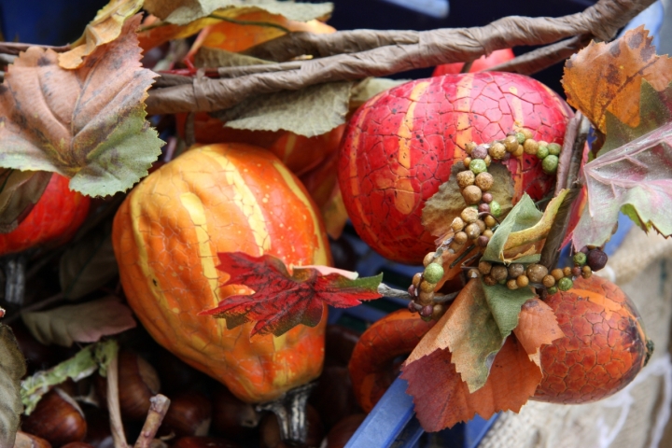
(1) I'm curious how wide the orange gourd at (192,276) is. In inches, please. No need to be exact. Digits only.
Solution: 3
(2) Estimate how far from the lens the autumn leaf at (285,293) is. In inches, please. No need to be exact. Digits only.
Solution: 14
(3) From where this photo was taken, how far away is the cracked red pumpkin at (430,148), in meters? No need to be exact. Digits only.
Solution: 0.39
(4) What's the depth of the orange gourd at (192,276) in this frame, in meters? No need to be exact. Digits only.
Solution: 0.40
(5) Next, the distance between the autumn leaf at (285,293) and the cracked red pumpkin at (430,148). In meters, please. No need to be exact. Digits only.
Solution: 0.08
